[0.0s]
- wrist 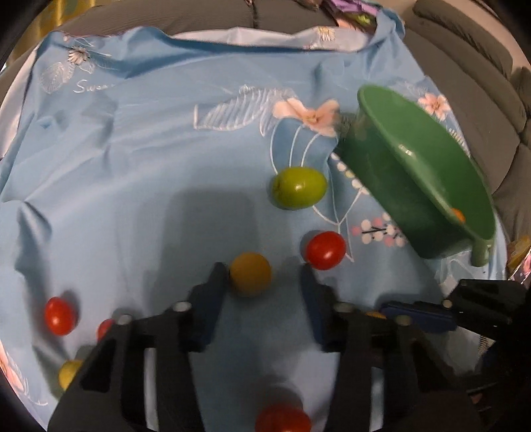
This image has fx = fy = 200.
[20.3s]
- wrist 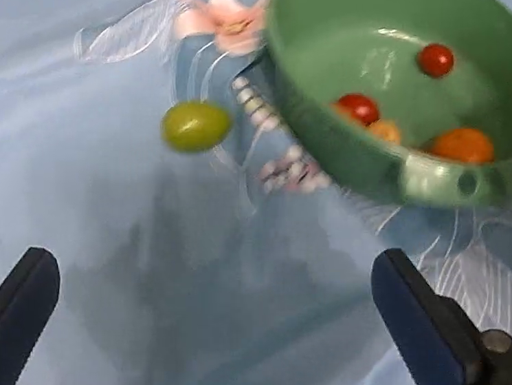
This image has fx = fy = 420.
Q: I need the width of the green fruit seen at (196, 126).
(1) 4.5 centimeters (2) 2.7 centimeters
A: (1) 4.5 centimeters
